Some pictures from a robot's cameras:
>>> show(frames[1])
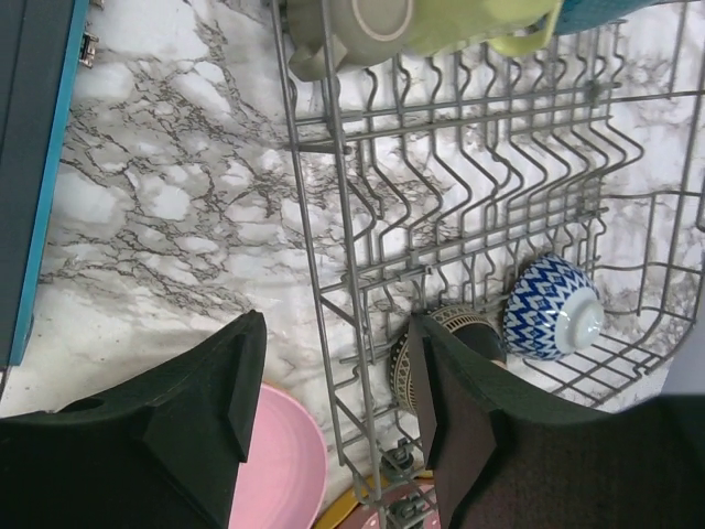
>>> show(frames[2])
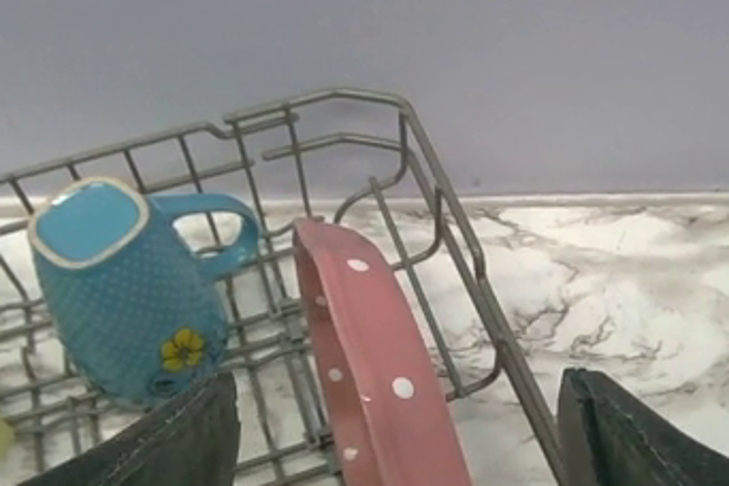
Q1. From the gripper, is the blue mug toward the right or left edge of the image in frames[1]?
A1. Right.

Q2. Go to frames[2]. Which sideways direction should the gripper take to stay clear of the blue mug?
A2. Right.

